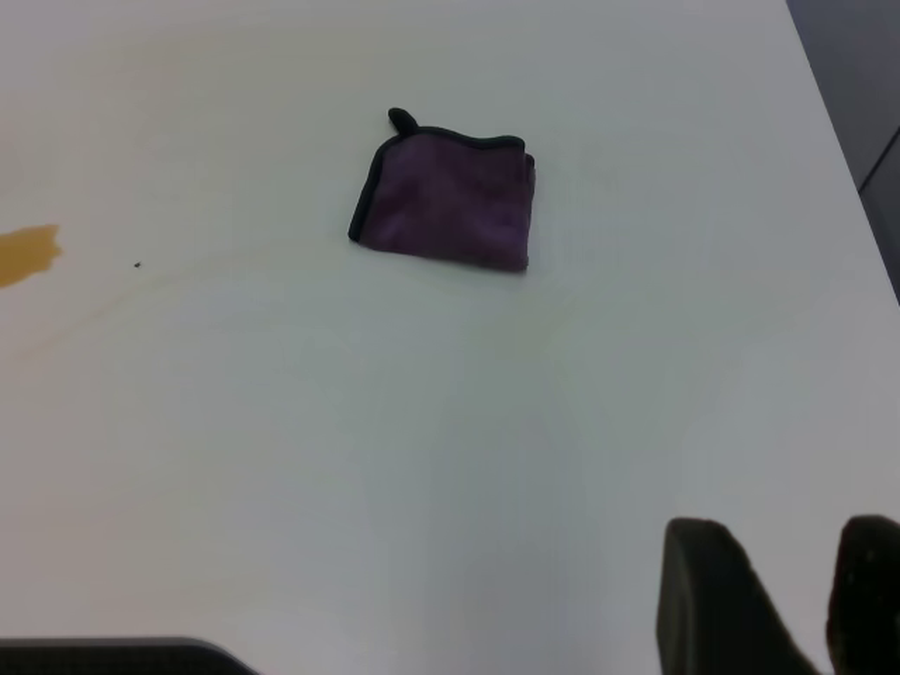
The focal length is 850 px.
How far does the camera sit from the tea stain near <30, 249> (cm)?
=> Approx. 57.7 cm.
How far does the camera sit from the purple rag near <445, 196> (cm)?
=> Approx. 59.5 cm.
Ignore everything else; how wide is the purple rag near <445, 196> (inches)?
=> Approx. 4.6 in.
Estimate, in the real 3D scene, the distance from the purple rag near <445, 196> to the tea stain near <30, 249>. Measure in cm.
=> Approx. 28.1 cm.
